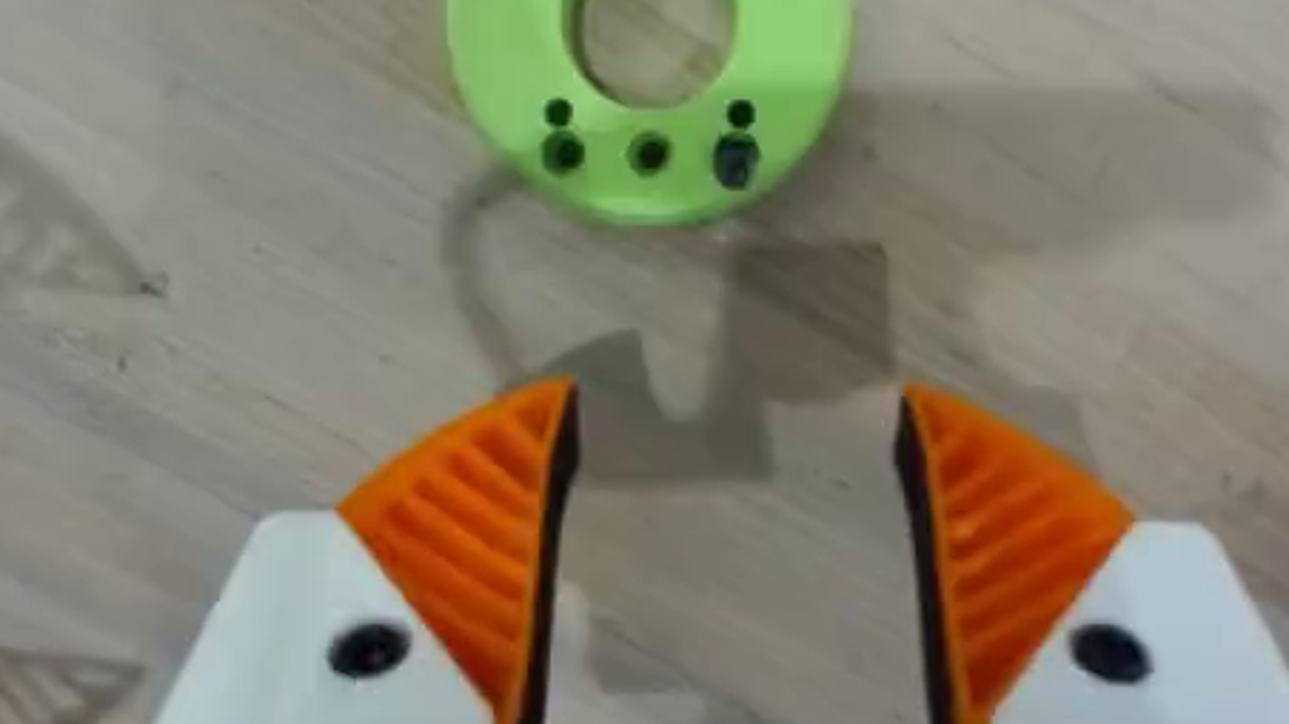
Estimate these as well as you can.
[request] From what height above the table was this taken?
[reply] The camera is at 25cm.
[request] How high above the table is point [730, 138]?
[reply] Its height is 2cm.
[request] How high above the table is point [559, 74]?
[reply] Its height is 2cm.
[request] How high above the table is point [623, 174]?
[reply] Its height is 2cm.
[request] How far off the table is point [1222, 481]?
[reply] It's 0cm up.
